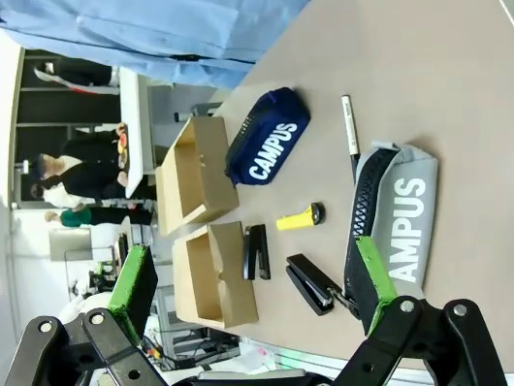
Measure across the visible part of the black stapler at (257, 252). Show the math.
True size ~ 5.1 cm
Edge pixels: (243, 252), (268, 252)
Apparent size = 268 - 243 = 25 px
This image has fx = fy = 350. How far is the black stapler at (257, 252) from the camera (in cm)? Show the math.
Depth = focal length * true size / apparent size = 350 * 5.1 / 25 = 71.4 cm
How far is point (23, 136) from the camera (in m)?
5.809
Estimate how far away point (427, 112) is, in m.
0.379
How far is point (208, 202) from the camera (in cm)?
81.1
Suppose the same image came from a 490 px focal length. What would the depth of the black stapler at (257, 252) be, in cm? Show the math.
Depth = focal length * true size / apparent size = 490 * 5.1 / 25 = 100.0 cm
